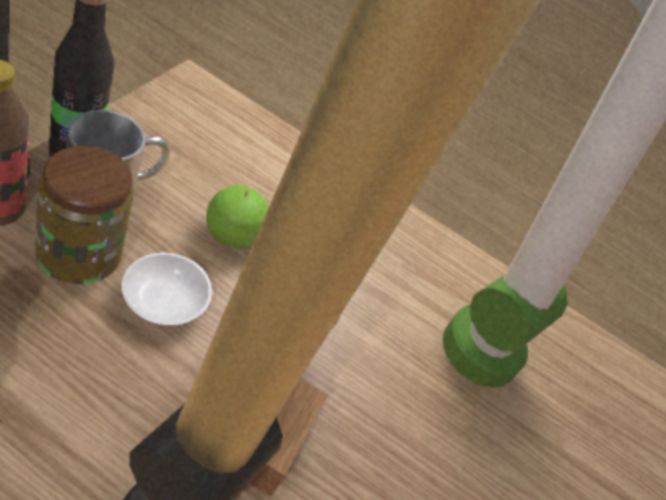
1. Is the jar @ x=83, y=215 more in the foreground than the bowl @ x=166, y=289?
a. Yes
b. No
a
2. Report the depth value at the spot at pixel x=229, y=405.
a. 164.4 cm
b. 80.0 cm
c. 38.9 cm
c
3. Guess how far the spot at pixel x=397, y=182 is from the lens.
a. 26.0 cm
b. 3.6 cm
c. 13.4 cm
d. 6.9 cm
a
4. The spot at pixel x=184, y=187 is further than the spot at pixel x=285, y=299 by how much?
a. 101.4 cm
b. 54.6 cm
b
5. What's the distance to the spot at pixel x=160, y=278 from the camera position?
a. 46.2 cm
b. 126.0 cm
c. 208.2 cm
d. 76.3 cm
d
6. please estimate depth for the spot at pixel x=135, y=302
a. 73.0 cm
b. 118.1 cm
a
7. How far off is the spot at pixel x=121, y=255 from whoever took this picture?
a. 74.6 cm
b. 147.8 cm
a
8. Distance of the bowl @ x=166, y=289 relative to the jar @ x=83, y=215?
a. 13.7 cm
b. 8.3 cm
a
